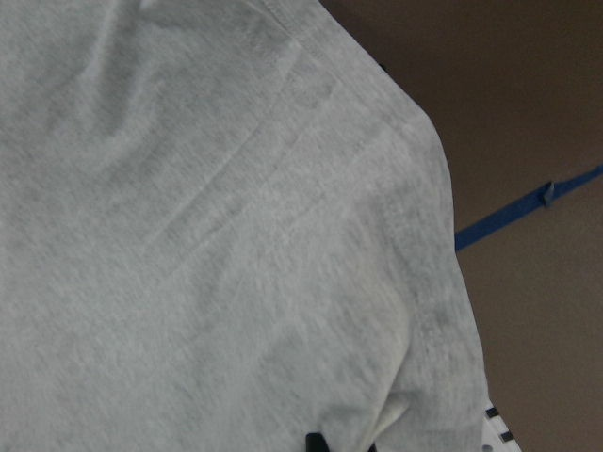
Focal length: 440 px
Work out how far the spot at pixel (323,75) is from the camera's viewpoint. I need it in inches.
9.1 inches

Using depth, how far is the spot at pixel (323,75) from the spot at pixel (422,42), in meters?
0.055 meters

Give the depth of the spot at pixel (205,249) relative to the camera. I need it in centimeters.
23.5 centimeters

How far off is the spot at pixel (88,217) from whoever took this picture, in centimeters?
24.9 centimeters

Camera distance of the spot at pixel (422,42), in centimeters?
23.1 centimeters

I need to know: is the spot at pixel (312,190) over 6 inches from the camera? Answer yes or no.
Yes

